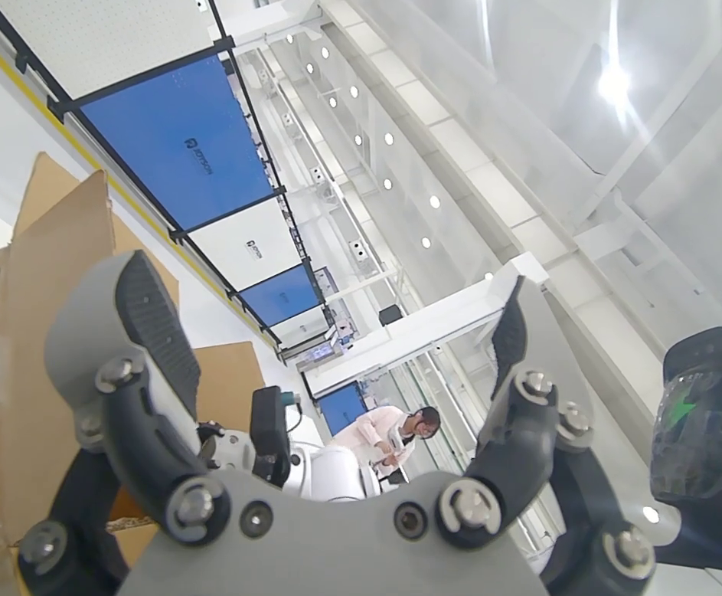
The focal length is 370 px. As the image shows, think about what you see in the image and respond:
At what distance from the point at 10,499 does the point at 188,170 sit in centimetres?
296.9

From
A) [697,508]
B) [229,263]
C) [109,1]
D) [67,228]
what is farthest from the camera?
[229,263]

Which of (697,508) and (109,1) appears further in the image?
(109,1)

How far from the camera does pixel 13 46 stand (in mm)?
1575

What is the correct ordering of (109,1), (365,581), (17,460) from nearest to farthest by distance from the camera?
(365,581) → (17,460) → (109,1)

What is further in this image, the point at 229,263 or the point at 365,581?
the point at 229,263

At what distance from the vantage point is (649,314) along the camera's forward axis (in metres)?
4.417

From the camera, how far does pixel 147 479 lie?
0.219 ft

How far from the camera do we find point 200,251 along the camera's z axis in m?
3.516

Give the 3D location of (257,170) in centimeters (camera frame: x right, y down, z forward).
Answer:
(-87.9, -109.1, 299.3)

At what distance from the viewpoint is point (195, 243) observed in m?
3.394

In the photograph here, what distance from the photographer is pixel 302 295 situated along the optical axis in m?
4.953

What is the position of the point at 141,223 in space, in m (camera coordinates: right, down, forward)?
(-1.671, -0.561, 2.608)

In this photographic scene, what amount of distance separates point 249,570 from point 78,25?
260.2cm

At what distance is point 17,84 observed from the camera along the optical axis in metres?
1.620

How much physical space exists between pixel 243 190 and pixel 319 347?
3.449 m

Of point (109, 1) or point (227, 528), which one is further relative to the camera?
point (109, 1)

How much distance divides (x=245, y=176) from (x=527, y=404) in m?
3.262

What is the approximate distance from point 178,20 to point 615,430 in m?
6.362

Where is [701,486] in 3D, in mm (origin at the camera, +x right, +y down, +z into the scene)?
(353, 197, 386)

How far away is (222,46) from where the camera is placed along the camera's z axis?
2016 mm

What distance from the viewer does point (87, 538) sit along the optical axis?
7.0cm
